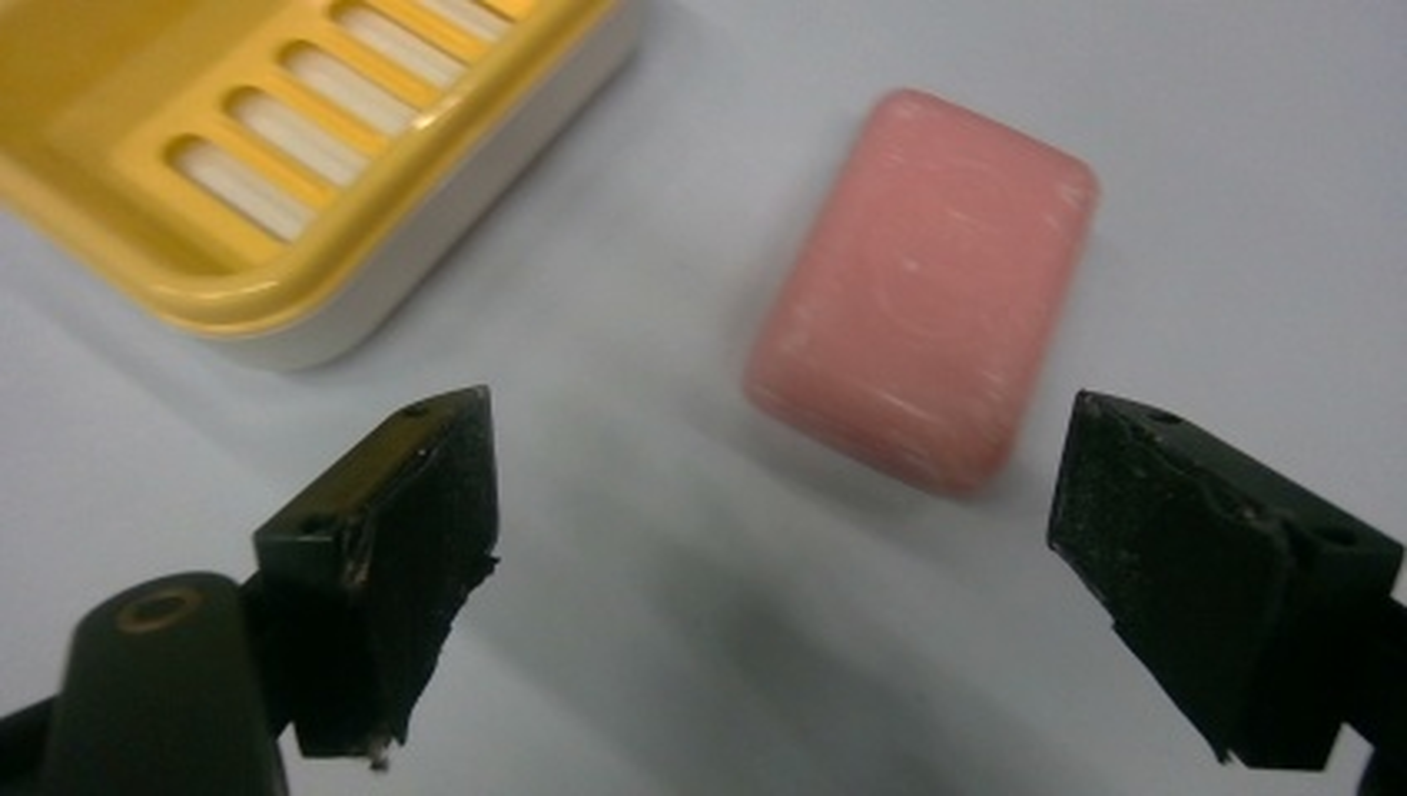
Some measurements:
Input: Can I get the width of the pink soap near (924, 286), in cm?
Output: 5.2 centimetres
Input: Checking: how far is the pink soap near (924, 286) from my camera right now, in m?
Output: 0.140 metres
